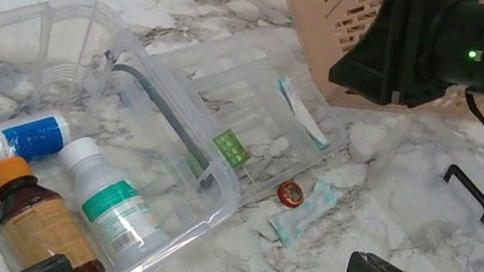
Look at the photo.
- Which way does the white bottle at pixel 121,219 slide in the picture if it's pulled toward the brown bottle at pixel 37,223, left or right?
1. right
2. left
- 2
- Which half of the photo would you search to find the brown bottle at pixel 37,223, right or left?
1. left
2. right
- 1
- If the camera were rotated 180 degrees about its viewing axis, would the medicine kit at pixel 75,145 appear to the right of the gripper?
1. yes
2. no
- 1
